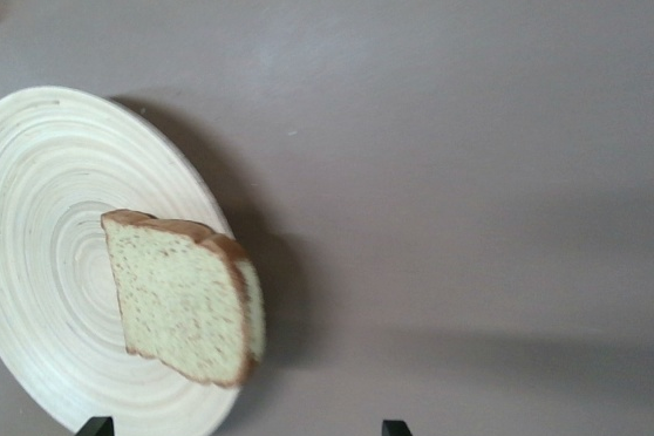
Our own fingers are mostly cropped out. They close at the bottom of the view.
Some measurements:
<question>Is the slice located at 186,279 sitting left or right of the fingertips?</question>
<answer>Left.</answer>
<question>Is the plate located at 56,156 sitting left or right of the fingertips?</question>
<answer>Left.</answer>
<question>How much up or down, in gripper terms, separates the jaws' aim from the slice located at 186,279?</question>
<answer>3.5 cm up.</answer>
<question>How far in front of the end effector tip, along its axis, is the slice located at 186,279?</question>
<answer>13.2 cm.</answer>
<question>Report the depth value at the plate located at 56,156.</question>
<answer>35.0 cm.</answer>
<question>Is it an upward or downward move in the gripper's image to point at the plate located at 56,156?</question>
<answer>Up.</answer>
